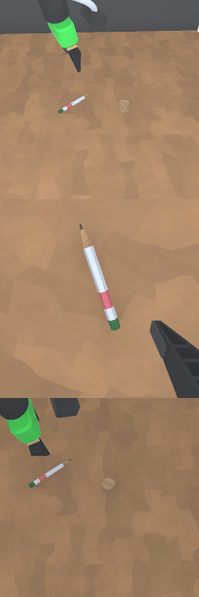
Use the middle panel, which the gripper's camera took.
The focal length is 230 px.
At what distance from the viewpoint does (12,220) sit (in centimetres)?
22.7

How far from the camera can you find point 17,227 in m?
0.229

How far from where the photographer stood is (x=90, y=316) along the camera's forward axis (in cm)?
25.3

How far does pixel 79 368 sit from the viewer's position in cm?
27.1

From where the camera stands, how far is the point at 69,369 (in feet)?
0.894

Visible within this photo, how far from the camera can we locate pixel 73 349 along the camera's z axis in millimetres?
265

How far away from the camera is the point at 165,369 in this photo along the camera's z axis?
266 mm

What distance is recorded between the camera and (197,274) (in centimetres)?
23.5

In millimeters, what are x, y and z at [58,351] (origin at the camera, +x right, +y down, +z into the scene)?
(-48, 61, 267)

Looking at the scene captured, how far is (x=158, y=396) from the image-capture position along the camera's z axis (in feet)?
0.905
